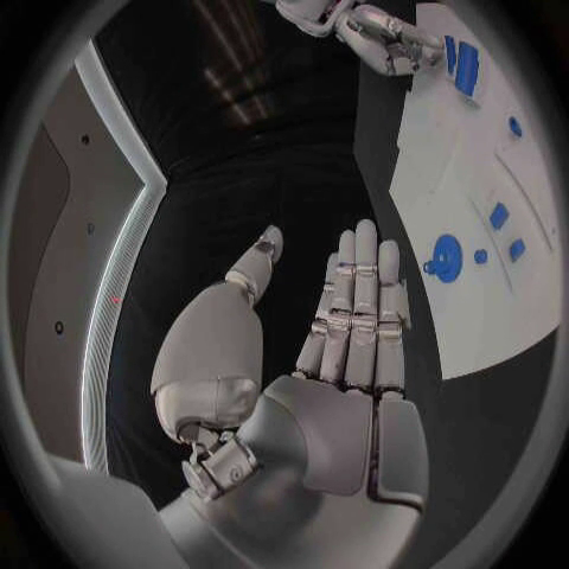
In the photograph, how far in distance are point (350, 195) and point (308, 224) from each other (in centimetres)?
30.8

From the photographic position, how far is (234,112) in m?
0.93

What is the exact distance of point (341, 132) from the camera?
97.1cm

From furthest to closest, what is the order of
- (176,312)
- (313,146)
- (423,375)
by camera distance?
(313,146), (176,312), (423,375)

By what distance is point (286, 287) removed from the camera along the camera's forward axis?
28.73 inches

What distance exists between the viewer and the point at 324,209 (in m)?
0.85

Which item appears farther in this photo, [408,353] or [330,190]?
[330,190]

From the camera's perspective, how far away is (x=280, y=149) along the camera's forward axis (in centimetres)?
112.6

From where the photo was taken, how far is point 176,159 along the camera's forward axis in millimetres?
1199

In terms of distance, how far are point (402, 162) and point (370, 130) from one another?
0.763ft

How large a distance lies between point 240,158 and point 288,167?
492 mm

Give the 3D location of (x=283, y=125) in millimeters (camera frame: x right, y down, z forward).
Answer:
(-17, -968, 1006)

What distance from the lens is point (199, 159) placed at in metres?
1.22

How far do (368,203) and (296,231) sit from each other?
43.5 centimetres

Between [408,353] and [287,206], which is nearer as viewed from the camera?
[408,353]

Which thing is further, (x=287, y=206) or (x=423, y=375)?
(x=287, y=206)

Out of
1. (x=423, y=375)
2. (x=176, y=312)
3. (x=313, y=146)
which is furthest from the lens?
(x=313, y=146)

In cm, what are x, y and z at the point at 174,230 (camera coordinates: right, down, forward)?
(-85.0, -32.9, 104.3)

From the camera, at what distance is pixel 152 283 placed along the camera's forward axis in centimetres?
90.7

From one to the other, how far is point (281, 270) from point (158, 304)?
80.6 centimetres

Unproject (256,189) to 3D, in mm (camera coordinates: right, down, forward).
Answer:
(-197, -508, 1003)

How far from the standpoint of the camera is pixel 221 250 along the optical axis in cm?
87.3

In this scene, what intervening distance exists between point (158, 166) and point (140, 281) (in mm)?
1031
